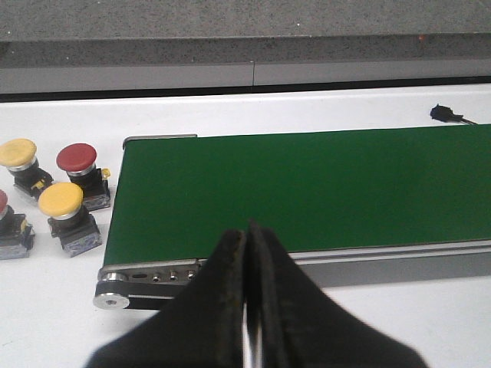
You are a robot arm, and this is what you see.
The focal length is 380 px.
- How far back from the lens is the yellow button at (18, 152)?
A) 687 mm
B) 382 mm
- B
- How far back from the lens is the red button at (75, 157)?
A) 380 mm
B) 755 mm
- A
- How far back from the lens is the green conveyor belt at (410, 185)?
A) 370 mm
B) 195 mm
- A
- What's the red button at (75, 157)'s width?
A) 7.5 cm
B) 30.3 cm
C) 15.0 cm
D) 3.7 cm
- D
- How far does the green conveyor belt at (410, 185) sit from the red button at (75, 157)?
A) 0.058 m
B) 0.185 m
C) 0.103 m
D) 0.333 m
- D
